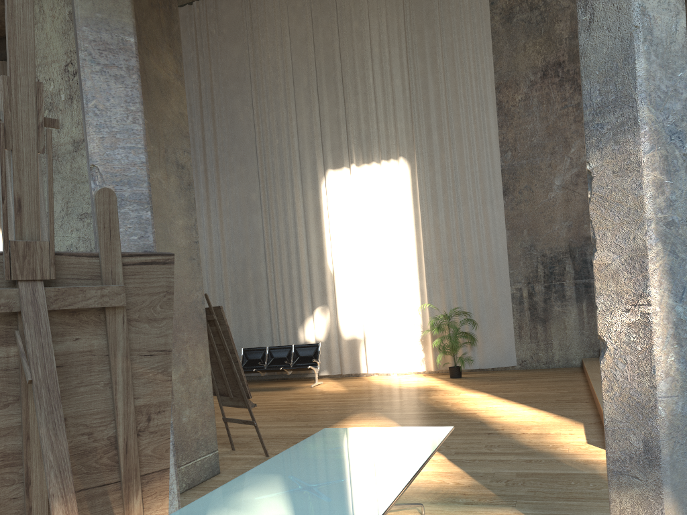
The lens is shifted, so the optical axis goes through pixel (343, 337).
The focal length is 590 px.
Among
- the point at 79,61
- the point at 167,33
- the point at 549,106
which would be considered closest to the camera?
the point at 79,61

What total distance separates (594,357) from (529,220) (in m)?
2.87

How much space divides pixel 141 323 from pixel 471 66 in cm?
1158

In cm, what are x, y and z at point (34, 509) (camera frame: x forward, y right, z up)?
(133, -70, -39)

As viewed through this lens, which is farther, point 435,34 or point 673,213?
point 435,34

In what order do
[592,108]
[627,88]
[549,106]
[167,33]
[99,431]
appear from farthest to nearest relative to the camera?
[549,106], [167,33], [592,108], [627,88], [99,431]

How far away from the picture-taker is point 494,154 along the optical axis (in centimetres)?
1133

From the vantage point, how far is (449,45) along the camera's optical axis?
11.5 m

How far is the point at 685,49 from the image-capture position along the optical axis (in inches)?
101

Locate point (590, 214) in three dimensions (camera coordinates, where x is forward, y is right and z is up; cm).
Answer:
(273, 115, 57)

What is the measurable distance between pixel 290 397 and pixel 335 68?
701 centimetres

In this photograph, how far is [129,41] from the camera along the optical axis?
3.46 m

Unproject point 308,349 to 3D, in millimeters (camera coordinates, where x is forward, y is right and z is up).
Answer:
(12063, -707, -242)

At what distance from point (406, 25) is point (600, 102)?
409 inches

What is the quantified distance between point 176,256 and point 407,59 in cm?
877

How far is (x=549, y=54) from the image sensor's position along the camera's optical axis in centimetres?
1102

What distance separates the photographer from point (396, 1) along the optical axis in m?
11.8

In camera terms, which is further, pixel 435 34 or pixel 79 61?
pixel 435 34

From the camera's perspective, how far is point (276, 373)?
1315 centimetres

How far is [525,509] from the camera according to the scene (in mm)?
3817

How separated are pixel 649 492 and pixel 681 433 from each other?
0.97 feet

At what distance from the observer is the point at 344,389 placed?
425 inches

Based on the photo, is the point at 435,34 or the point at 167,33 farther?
the point at 435,34
